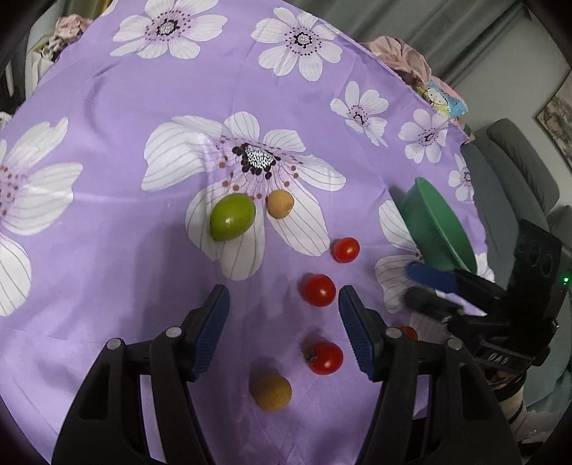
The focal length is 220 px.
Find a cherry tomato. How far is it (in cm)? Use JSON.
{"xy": [319, 290], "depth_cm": 17.4}
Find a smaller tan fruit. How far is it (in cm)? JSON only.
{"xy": [280, 204], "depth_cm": 20.6}
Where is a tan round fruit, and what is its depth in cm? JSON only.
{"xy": [270, 392], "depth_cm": 10.9}
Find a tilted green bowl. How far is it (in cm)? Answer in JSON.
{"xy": [439, 229], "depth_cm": 24.3}
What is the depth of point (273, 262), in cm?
18.9
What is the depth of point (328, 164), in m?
0.29
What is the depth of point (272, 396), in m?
0.11
